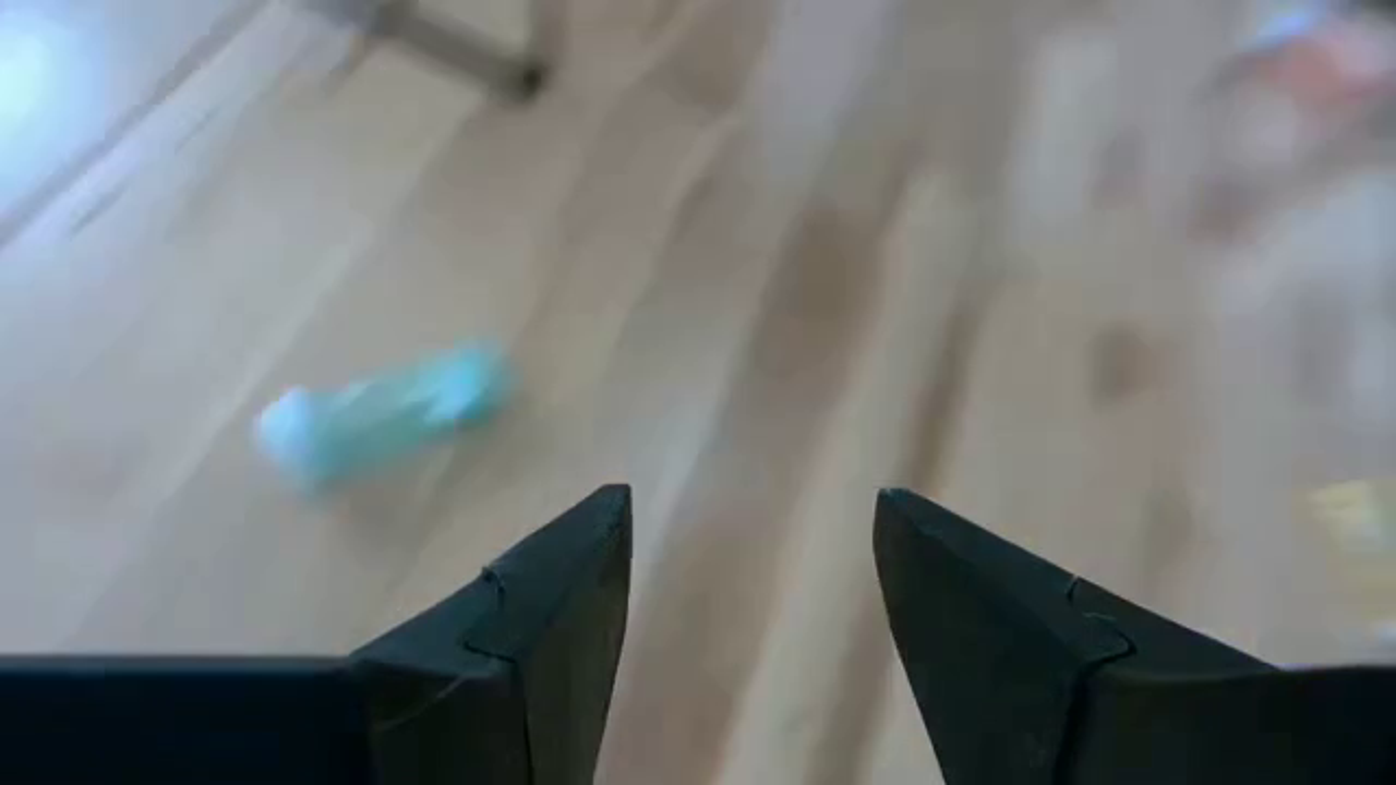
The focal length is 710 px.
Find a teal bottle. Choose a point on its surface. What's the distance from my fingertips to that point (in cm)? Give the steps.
Where the fingertips would meet: at (768, 522), depth ≈ 11.0 cm
Teal bottle: at (382, 415), depth ≈ 22.1 cm
Forward = object depth − fingertip depth = 22.1 − 11.0 = 11.1 cm
Right of the fingertips ≈ -11.0 cm
Down from the fingertips ≈ -1.4 cm
Distance = √(forward² + right² + down²) = √(11.1² + (-11.0)² + (-1.4)²) = 15.7 cm
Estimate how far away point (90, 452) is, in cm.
20.1
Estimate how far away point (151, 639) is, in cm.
18.9
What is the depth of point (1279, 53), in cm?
43.4
